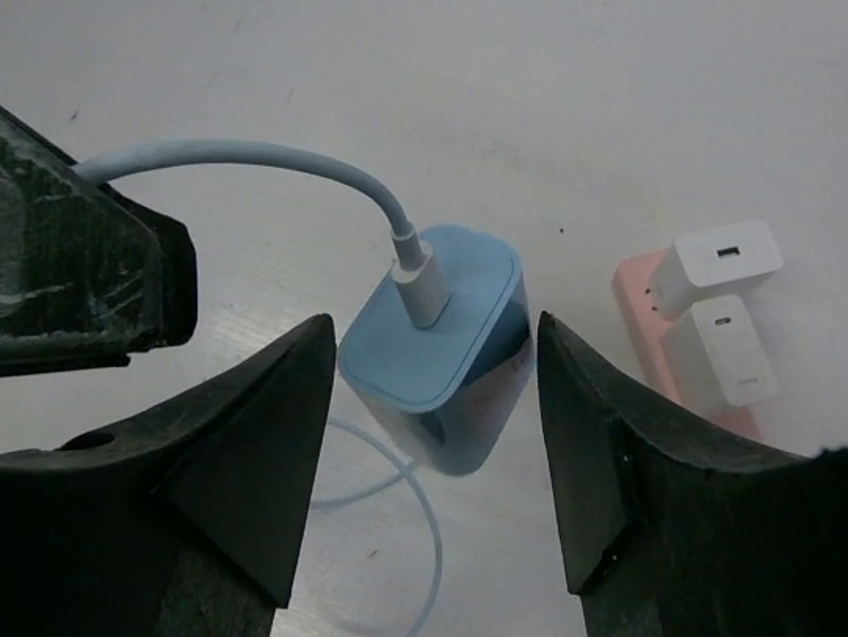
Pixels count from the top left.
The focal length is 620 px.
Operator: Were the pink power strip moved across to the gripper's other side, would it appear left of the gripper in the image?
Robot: Yes.
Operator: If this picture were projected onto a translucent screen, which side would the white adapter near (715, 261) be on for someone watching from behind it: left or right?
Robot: Left.
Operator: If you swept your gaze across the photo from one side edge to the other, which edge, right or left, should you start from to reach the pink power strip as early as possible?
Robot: Right.
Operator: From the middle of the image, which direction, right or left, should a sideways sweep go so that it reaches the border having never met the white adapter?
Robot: Left.
